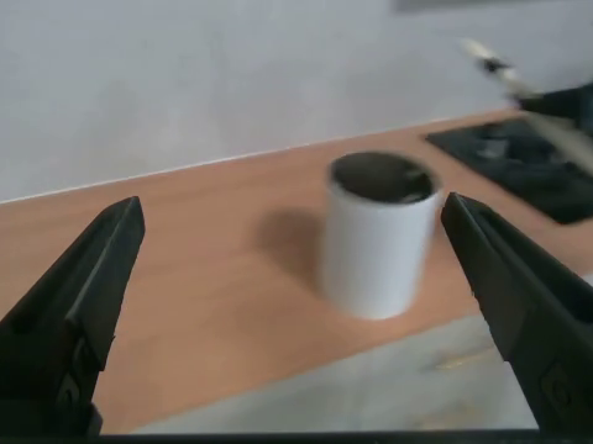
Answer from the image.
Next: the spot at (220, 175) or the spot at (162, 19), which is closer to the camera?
The spot at (162, 19)
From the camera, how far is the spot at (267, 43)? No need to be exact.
90 centimetres
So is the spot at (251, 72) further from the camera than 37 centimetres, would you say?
Yes
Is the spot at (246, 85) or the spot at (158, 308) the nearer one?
The spot at (158, 308)
